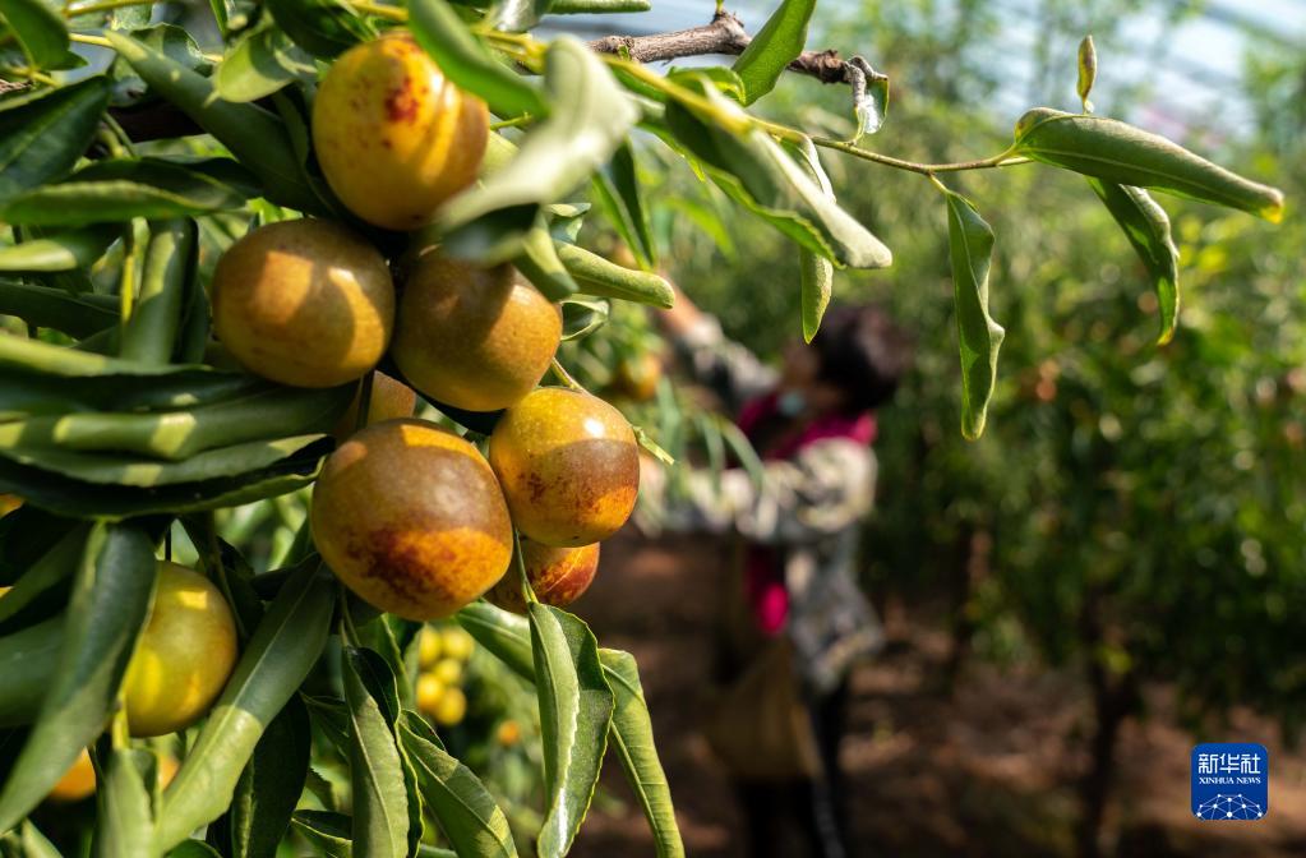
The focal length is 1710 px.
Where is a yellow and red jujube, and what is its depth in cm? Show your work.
Pixel: (410, 519)
Endpoints: (337, 451), (487, 589)
Size in the image = sqrt((487 - 337)^2 + (589 - 451)^2) = 204 px
Physical size: about 3.8 cm
Distance from the camera = focal length * physical size / size in the image = 1710 * 3.8 / 204 = 31.9 cm
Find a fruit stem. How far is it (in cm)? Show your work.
Pixel: (521, 568)
Endpoints: (512, 529), (530, 604)
Size in the image = sqrt((530 - 512)^2 + (604 - 529)^2) = 77 px
Physical size: about 1.6 cm
Distance from the camera = focal length * physical size / size in the image = 1710 * 1.6 / 77 = 35.5 cm
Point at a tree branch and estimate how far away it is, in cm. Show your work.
Pixel: (720, 44)
Endpoints: (589, 44), (850, 61)
Size in the image = sqrt((850 - 589)^2 + (61 - 44)^2) = 262 px
Physical size: about 5.9 cm
Distance from the camera = focal length * physical size / size in the image = 1710 * 5.9 / 262 = 38.5 cm
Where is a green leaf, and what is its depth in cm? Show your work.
Pixel: (248, 704)
Endpoints: (165, 848), (324, 576)
Size in the image = sqrt((324 - 165)^2 + (848 - 576)^2) = 315 px
Physical size: about 5.8 cm
Distance from the camera = focal length * physical size / size in the image = 1710 * 5.8 / 315 = 31.5 cm
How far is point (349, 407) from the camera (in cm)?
34.0
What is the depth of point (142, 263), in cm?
31.4
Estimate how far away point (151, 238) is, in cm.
31.4
